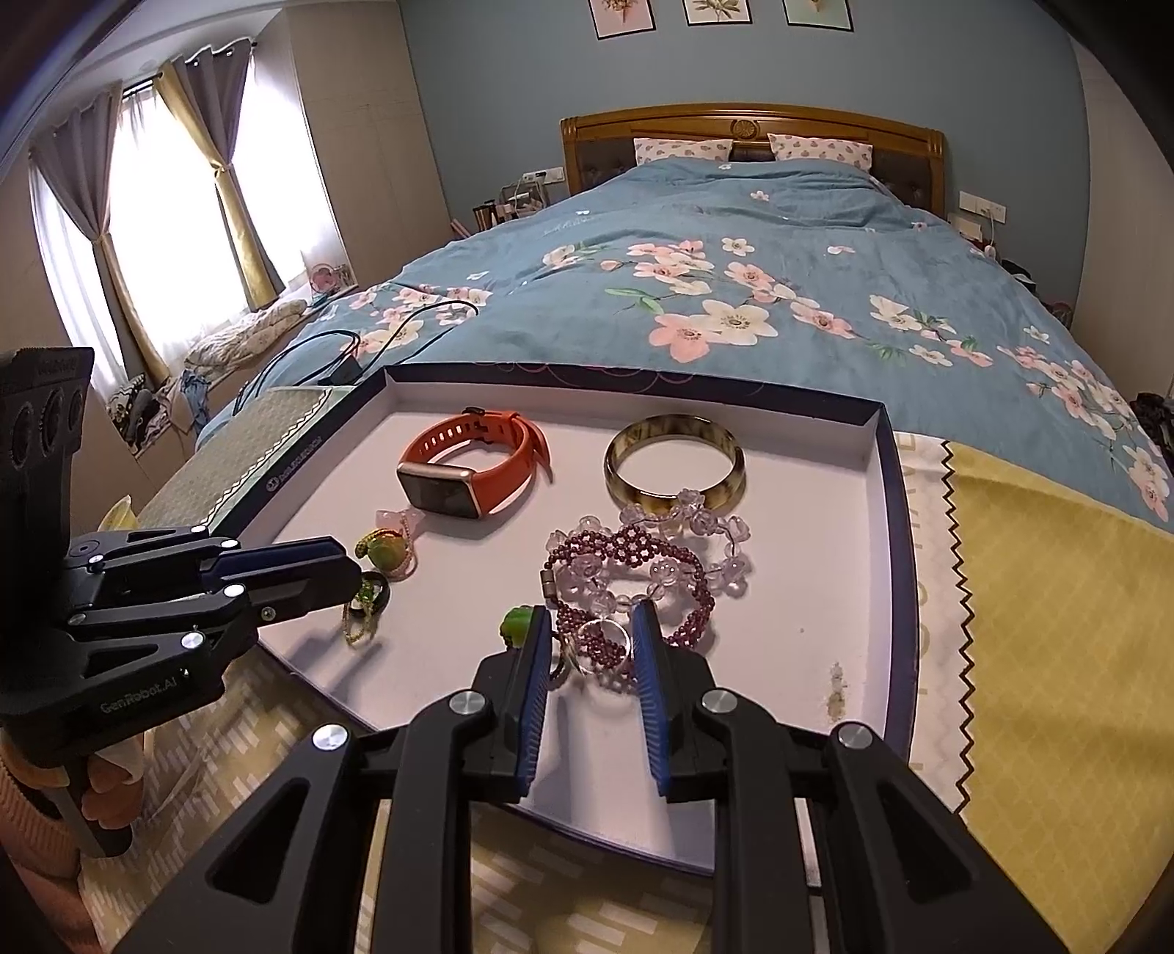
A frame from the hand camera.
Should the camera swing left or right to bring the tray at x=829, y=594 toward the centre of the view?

Right.

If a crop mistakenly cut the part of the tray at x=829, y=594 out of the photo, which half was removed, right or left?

Right.

